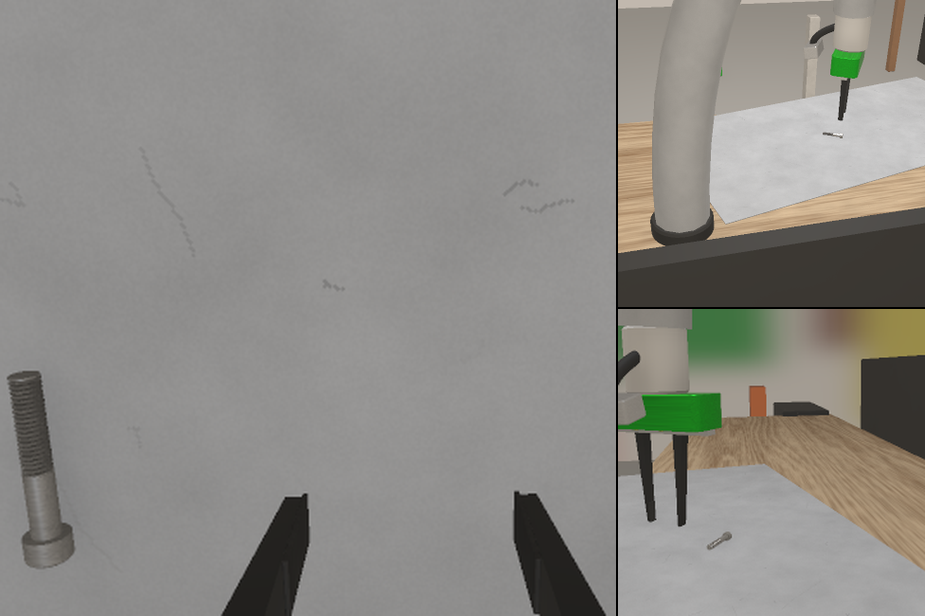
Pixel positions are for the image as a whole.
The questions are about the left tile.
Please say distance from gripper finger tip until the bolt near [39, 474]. 2.9 inches
